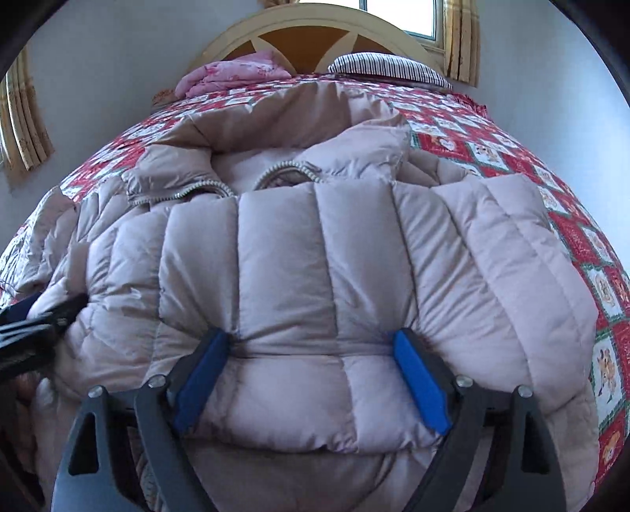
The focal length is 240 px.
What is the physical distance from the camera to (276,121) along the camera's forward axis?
0.222 m

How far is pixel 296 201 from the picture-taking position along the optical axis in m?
0.133

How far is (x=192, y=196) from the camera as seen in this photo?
0.605 ft

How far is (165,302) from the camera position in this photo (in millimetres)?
108

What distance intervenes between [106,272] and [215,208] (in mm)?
83

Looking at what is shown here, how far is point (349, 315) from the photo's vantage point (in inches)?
4.26

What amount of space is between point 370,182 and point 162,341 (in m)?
0.144

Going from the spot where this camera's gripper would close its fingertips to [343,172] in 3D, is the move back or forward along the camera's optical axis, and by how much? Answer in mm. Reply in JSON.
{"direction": "forward", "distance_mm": 28}

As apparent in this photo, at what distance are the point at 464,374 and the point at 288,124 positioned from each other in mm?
262

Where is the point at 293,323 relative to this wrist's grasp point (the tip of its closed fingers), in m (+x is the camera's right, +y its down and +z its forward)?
(-0.007, -0.012, -0.023)

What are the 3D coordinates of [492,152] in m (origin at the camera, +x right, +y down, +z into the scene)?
(0.343, -0.214, 0.308)

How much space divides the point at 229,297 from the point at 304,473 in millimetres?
89

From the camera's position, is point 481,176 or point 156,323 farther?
point 481,176

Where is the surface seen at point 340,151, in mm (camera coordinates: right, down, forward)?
(25, -88, 165)

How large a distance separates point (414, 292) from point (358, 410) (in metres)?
0.063

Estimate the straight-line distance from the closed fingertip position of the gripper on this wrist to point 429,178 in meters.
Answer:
0.164

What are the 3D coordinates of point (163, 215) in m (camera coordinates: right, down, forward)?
(-0.096, -0.035, 0.139)

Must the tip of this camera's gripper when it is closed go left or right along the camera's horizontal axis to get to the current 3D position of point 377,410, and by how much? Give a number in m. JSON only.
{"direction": "right", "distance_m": 0.026}

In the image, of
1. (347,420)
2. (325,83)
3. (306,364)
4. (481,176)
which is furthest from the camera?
(481,176)

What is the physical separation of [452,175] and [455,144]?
20.0 cm

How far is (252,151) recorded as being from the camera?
0.240 m

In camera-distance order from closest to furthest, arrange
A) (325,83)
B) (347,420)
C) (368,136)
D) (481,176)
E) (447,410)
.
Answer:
(447,410)
(347,420)
(368,136)
(325,83)
(481,176)

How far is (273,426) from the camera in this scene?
7.6 cm

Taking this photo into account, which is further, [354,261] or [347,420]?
[354,261]

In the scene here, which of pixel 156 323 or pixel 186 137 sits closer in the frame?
pixel 156 323

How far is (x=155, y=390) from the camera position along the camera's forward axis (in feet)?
0.200

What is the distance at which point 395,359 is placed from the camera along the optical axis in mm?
102
